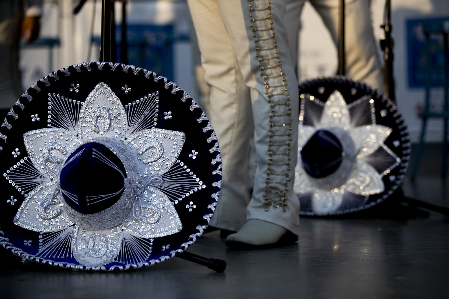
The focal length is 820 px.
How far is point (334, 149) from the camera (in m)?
3.251
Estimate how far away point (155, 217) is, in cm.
231.2
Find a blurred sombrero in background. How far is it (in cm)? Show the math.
Pixel: (347, 146)
Endpoints: (344, 212), (348, 77)
Size in pixels = √((348 − 344)² + (212 − 77)²) = 135 px
True size ≈ 55.1 cm
Distance = focal length × true size ÷ size in pixels = 820 × 55.1 ÷ 135 = 334.7 cm
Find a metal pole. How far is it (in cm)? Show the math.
Pixel: (203, 261)
Endpoints: (176, 254), (225, 267)
Size in pixels = √((225 − 176)² + (267 − 254)²) = 51 px
True size ≈ 14.1 cm
Distance = focal length × true size ÷ size in pixels = 820 × 14.1 ÷ 51 = 226.7 cm
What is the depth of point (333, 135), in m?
3.291
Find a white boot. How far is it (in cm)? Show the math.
Pixel: (260, 235)
Endpoints: (226, 238), (296, 235)
Size in pixels = √((296 − 226)² + (238 − 235)²) = 70 px
True size ≈ 22.2 cm
Distance = focal length × true size ÷ size in pixels = 820 × 22.2 ÷ 70 = 260.1 cm
